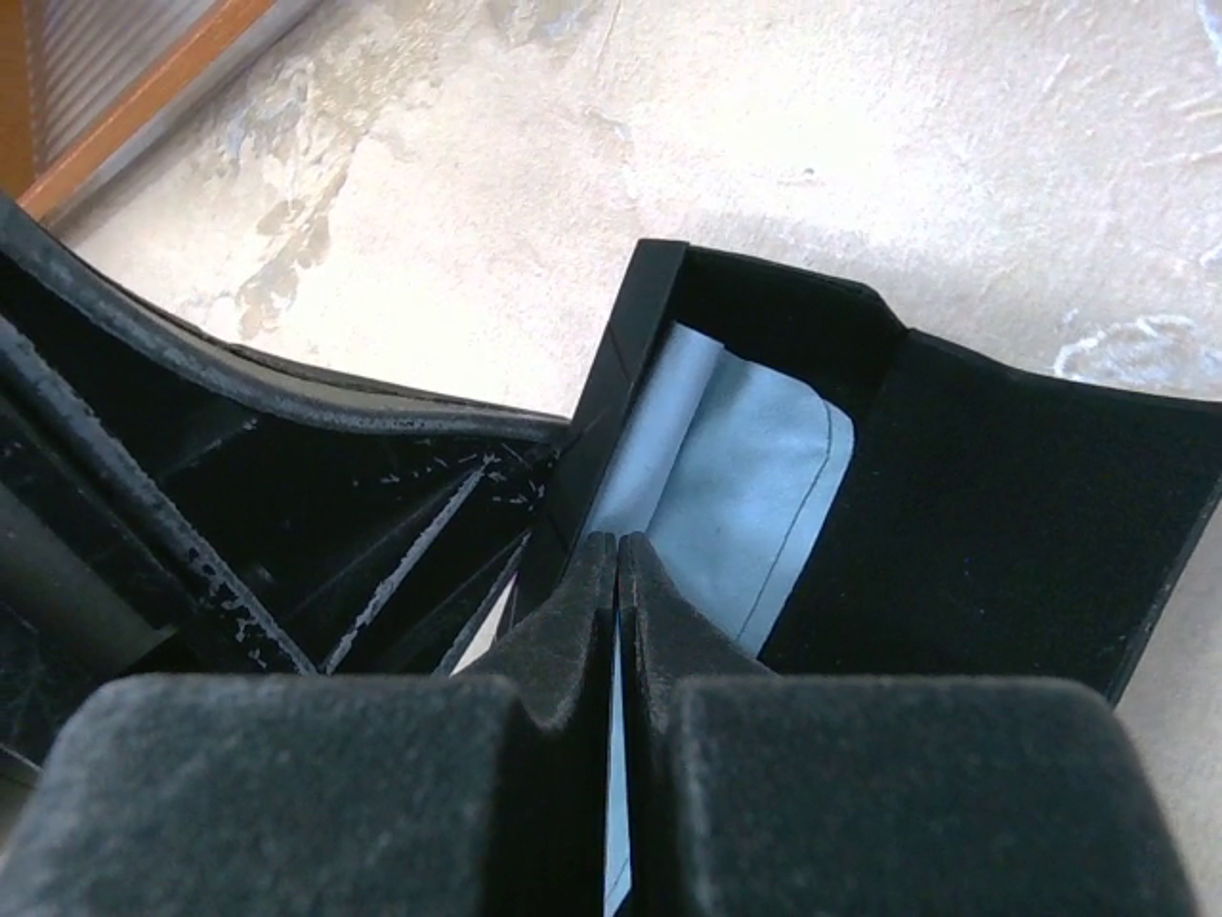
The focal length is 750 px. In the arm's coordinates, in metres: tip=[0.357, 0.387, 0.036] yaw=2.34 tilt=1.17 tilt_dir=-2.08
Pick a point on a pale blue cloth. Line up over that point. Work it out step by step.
Pale blue cloth: pixel (736, 480)
Going straight down, the gripper lands at: (670, 554)
Gap right in the picture ≈ 0.022 m
Gap up in the picture ≈ 0.012 m
Picture right, in the arm's axes = (cos(yaw), sin(yaw)) = (cos(2.34), sin(2.34)) = (-0.696, 0.718)
Picture up, in the arm's axes = (-sin(yaw), cos(yaw)) = (-0.718, -0.696)
Move = gap right × picture right + gap up × picture up = 0.022 × (-0.696, 0.718) + 0.012 × (-0.718, -0.696) = (-0.024, 0.007) m
Goal = tip + move = (0.357, 0.387) + (-0.024, 0.007) = (0.333, 0.394) m
Length of the move = √((-0.024)² + 0.007²) = 0.025 m
Already lined up (within 0.02 m)? 0.025 ≥ 0.02, so no
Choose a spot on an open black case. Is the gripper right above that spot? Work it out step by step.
Open black case: pixel (993, 518)
Going straight down, the gripper lands at: (670, 554)
Gap right in the picture ≈ 0.068 m
Gap up in the picture ≈ 0.001 m
Picture right, in the arm's axes = (cos(yaw), sin(yaw)) = (cos(2.34), sin(2.34)) = (-0.696, 0.718)
Picture up, in the arm's axes = (-sin(yaw), cos(yaw)) = (-0.718, -0.696)
Move = gap right × picture right + gap up × picture up = 0.068 × (-0.696, 0.718) + 0.001 × (-0.718, -0.696) = (-0.048, 0.048) m
Goal = tip + move = (0.357, 0.387) + (-0.048, 0.048) = (0.309, 0.435) m
Length of the move = √((-0.048)² + 0.048²) = 0.068 m
Lined up (within 0.02 m)? 0.068 ≥ 0.02, so no
